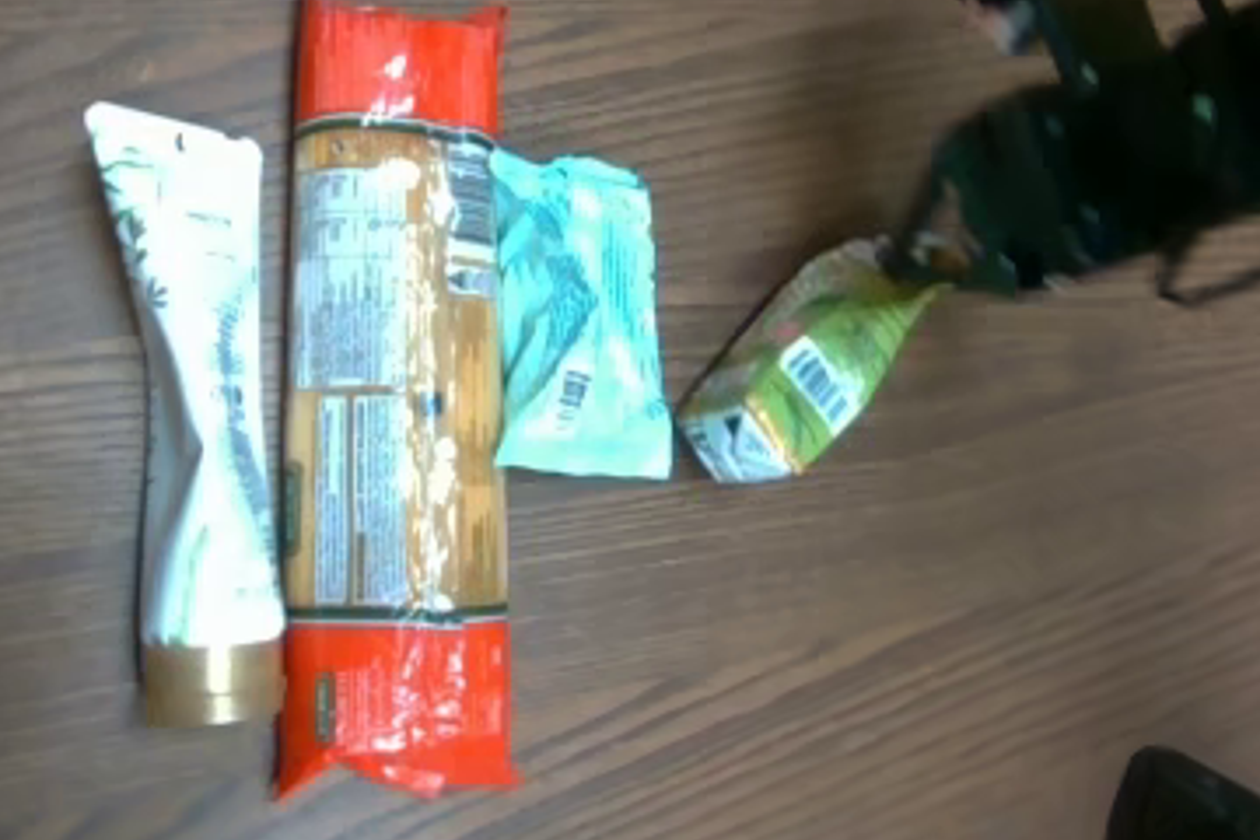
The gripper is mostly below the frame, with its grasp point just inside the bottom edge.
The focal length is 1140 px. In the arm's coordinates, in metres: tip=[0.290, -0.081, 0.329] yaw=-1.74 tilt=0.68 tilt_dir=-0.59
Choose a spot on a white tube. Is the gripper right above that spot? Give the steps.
White tube: pixel (183, 176)
Spot straight below the gripper: (199, 640)
Gap right in the image ≈ -0.013 m
Gap up in the image ≈ 0.159 m
Image right, in the arm's axes = (cos(yaw), sin(yaw)) = (cos(-1.74), sin(-1.74)) = (-0.168, -0.986)
Image up, in the arm's axes = (-sin(yaw), cos(yaw)) = (0.986, -0.168)
Move = gap right × image right + gap up × image up = -0.013 × (-0.168, -0.986) + 0.159 × (0.986, -0.168) = (0.159, -0.014) m
Goal = tip + move = (0.290, -0.081) + (0.159, -0.014) = (0.449, -0.095) m
Length of the move = √(0.159² + (-0.014)²) = 0.160 m
Lined up (within 0.02 m)? 0.160 ≥ 0.02, so no
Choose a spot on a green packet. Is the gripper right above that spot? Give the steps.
Green packet: pixel (782, 393)
Spot straight below the gripper: (199, 640)
Gap right in the image ≈ 0.218 m
Gap up in the image ≈ 0.095 m
Image right, in the arm's axes = (cos(yaw), sin(yaw)) = (cos(-1.74), sin(-1.74)) = (-0.168, -0.986)
Image up, in the arm's axes = (-sin(yaw), cos(yaw)) = (0.986, -0.168)
Move = gap right × image right + gap up × image up = 0.218 × (-0.168, -0.986) + 0.095 × (0.986, -0.168) = (0.057, -0.231) m
Goal = tip + move = (0.290, -0.081) + (0.057, -0.231) = (0.347, -0.312) m
Length of the move = √(0.057² + (-0.231)²) = 0.238 m
Lined up (within 0.02 m)? 0.238 ≥ 0.02, so no
